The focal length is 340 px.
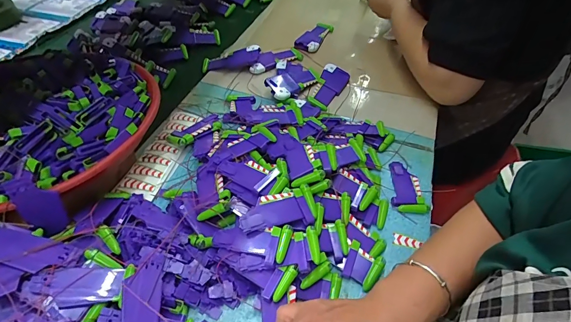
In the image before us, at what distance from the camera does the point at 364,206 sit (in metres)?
0.45

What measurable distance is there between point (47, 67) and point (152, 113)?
194 mm

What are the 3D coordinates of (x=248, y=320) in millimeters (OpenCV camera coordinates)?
(-40, 172, 371)

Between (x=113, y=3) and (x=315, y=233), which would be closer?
(x=315, y=233)

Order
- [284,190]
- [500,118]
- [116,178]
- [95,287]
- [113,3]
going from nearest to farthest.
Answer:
[95,287], [284,190], [116,178], [500,118], [113,3]

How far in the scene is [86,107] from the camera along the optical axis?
0.45m

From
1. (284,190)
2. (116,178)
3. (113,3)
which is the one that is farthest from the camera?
(113,3)

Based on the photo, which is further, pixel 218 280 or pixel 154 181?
pixel 154 181

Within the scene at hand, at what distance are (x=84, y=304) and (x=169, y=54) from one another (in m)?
0.54

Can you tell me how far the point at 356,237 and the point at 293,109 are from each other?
9.52 inches

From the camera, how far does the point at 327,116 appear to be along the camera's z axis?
1.912 ft

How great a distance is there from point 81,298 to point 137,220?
102 mm

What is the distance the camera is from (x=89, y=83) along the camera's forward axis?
0.49 metres

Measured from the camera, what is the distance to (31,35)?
2.534 ft

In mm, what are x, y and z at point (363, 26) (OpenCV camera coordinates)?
(194, -334, 855)

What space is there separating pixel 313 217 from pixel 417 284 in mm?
130

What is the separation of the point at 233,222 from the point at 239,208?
0.03 meters

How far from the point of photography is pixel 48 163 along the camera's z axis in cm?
39.5

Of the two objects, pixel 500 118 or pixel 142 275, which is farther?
pixel 500 118

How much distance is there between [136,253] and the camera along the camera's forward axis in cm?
37.7

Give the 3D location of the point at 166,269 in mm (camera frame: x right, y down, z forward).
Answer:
(-128, 116, 368)

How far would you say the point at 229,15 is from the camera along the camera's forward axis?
0.89 metres

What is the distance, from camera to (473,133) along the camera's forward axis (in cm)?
72.5
